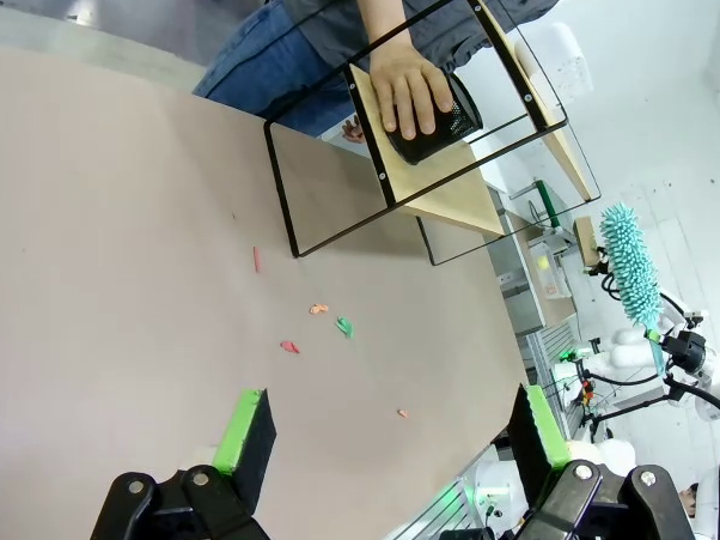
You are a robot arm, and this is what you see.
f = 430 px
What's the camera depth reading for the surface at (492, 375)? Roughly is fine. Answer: 100 centimetres
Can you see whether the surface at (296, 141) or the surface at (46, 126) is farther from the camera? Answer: the surface at (296, 141)
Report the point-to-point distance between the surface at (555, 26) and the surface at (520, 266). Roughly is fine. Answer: 211 centimetres
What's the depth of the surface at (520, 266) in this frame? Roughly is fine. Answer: 236 centimetres
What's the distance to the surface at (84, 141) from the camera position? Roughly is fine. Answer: 38 centimetres
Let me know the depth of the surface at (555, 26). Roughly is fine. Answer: 39 centimetres
